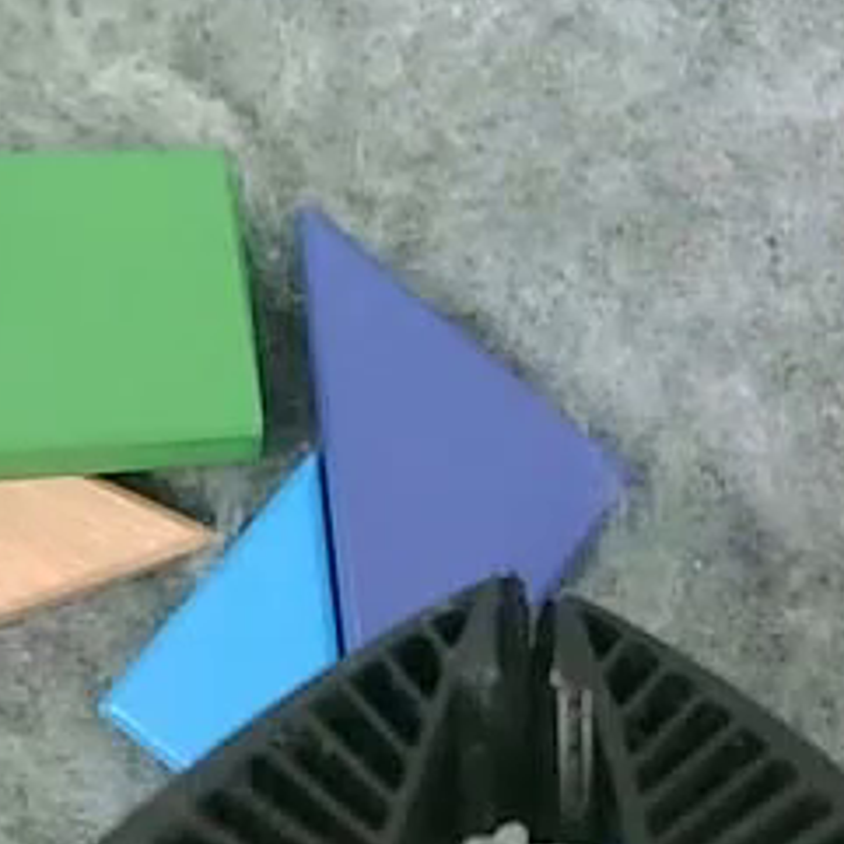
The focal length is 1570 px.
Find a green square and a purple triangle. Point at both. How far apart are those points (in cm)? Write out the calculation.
Green square: at (68, 285), depth ≈ 16.5 cm
Purple triangle: at (464, 485), depth ≈ 17.2 cm
Difference in the image plane ≈ 4.6 cm
Depth difference = 17.2 - 16.5 = 0.7 cm
Distance = √(difference in the image plane² + depth difference²) = √(4.6² + 0.7²) = 4.7 cm
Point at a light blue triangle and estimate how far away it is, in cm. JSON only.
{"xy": [246, 642], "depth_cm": 16.4}
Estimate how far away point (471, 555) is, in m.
0.17
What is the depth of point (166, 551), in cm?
16.5
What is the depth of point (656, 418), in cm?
18.5
